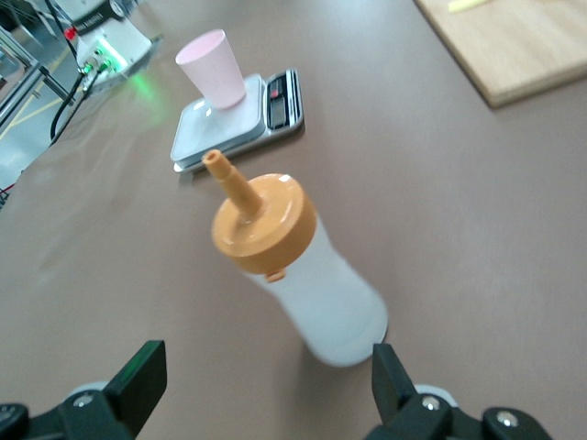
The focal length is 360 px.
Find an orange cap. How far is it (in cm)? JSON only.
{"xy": [263, 226], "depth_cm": 16.7}
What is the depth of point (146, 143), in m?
0.65
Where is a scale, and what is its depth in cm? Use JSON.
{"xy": [268, 115], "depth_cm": 49.5}
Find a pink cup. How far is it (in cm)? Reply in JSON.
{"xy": [206, 60], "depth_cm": 45.2}
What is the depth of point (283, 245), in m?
0.16
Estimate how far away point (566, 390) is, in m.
0.21
